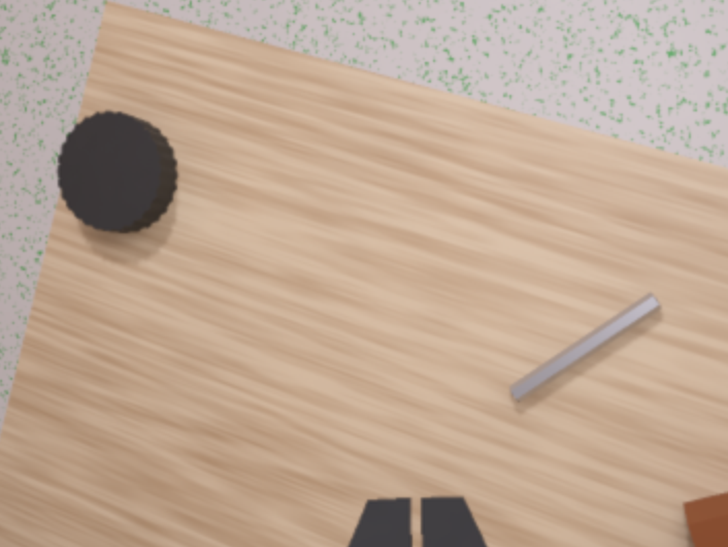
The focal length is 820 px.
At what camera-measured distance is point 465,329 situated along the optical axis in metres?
0.374

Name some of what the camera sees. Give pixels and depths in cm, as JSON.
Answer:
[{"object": "cap", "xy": [116, 172], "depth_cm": 41.6}]

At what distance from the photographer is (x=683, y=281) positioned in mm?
343

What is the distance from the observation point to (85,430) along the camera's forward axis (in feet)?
1.434

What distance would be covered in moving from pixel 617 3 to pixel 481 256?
0.123 meters

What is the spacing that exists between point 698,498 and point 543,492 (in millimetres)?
67

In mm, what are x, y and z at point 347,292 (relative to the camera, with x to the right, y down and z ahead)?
(-7, 9, 392)

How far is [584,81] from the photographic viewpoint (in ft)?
1.181

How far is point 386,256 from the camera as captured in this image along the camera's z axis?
1.269ft

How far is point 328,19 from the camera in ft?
1.309

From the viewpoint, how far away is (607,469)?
0.351 metres

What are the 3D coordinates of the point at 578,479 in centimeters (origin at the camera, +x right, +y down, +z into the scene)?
(9.6, 9.2, 35.5)

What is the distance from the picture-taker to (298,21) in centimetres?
40.4
